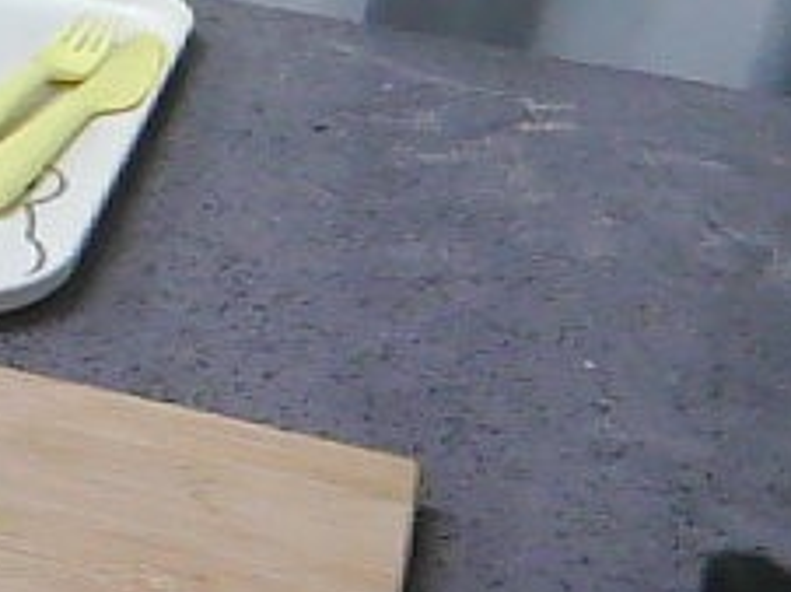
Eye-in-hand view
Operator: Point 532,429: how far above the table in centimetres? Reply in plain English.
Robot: Relative to the table, the height of point 532,429 is 0.0 cm.
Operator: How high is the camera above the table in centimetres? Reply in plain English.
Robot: The lens's height over the table is 26.4 cm.
